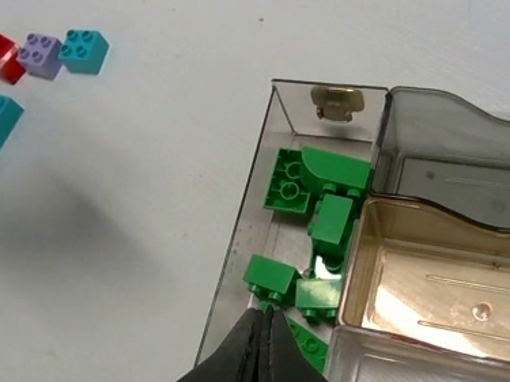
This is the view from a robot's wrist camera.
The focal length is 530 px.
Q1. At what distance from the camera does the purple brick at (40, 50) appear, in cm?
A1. 47.9 centimeters

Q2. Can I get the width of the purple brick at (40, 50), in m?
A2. 0.034 meters

